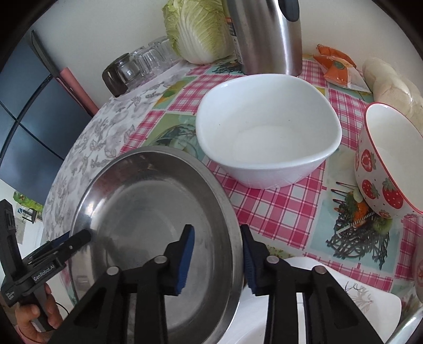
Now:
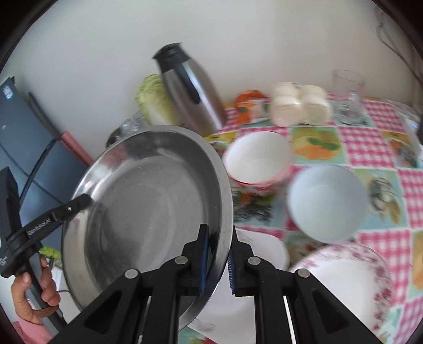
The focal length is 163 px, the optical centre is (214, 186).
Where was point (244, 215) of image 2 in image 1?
[358, 246]
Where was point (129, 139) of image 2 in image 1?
moved
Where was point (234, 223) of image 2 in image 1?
[342, 261]
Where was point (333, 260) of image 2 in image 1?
out of view
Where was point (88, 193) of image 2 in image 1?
moved
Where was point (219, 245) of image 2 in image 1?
on the gripper
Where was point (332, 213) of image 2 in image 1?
out of view
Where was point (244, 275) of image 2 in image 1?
on the gripper
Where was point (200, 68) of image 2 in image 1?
out of view
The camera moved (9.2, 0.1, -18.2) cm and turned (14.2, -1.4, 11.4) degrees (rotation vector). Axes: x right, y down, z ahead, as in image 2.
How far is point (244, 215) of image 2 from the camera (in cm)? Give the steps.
Same point in image 1: (358, 246)
Lens distortion: too large to triangulate
Depth ≈ 26.1 cm
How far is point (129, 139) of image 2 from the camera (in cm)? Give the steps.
Same point in image 1: it moved, so can't triangulate
Depth ≈ 18.1 cm
